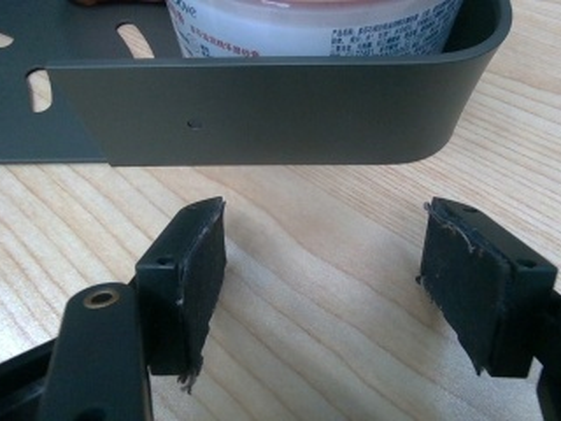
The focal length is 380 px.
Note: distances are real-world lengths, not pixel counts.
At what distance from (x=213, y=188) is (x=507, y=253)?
85mm

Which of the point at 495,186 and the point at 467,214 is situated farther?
the point at 495,186

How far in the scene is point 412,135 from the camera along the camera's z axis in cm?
11.4

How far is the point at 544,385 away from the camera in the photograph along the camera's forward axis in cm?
6.2

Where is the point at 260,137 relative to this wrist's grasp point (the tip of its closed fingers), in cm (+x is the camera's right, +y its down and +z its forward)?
(-1.7, -2.8, 0.2)

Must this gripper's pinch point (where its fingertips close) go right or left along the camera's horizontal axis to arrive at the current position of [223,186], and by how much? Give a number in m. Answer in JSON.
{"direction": "left", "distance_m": 0.029}

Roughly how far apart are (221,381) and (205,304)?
0.094ft

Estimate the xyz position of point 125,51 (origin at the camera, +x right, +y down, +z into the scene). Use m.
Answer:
(-0.063, -0.065, 0.155)

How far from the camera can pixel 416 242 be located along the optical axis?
4.40 inches

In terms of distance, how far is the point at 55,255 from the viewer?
112 millimetres

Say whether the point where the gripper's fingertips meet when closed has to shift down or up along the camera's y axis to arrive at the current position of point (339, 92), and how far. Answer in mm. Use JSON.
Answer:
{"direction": "up", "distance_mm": 37}

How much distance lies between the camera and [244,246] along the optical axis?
0.368 ft

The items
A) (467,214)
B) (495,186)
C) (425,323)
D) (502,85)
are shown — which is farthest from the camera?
(502,85)

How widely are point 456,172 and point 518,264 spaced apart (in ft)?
0.23

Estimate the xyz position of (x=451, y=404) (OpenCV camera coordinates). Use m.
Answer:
(0.041, 0.047, 0.090)

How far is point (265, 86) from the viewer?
9.7cm

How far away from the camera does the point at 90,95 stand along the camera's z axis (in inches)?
3.93

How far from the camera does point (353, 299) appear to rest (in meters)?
0.10

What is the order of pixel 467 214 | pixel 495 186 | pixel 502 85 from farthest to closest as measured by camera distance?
1. pixel 502 85
2. pixel 495 186
3. pixel 467 214

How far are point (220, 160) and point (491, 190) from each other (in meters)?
0.09

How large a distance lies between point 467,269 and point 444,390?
3.8 centimetres

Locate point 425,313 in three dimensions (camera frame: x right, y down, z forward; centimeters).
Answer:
(3.9, 2.8, 10.1)

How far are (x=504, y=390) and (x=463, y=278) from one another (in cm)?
4.0

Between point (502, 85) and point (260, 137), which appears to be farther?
point (502, 85)

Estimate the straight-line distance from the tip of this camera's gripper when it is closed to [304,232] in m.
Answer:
0.004

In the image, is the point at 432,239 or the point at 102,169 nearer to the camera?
the point at 432,239

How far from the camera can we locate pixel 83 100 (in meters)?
0.10
